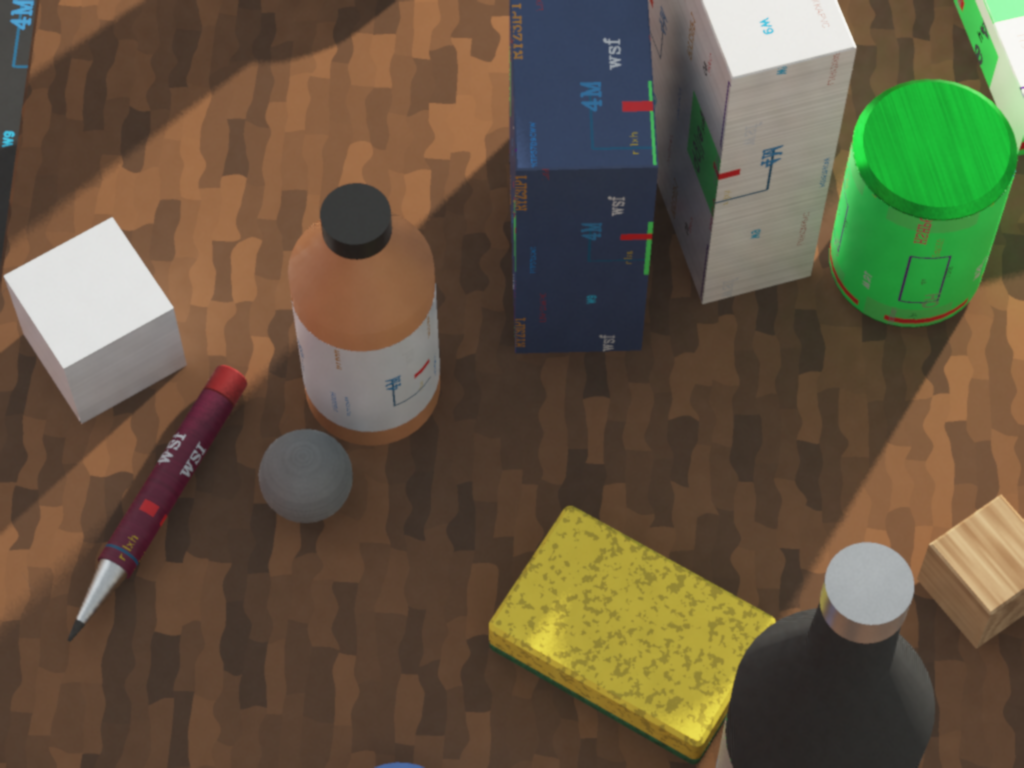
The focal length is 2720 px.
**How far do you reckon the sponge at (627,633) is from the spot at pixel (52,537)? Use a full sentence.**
A string stretched from the sponge at (627,633) to the spot at pixel (52,537) would measure 0.9 ft.

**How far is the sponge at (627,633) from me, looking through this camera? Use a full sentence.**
The camera is separated from the sponge at (627,633) by 3.9 ft.

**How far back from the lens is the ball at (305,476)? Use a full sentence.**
The depth at the ball at (305,476) is 4.0 ft.

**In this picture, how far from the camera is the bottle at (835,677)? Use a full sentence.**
The camera sees the bottle at (835,677) at a depth of 3.1 ft.

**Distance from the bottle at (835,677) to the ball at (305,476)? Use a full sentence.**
The distance of the ball at (305,476) from the bottle at (835,677) is about 1.1 ft.

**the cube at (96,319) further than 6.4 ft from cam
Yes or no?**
no

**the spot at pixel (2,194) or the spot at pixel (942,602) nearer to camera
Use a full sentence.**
Of the spot at pixel (2,194) and the spot at pixel (942,602), the lower depth value goes to the spot at pixel (942,602).

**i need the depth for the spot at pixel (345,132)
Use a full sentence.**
The depth at the spot at pixel (345,132) is 4.4 ft.

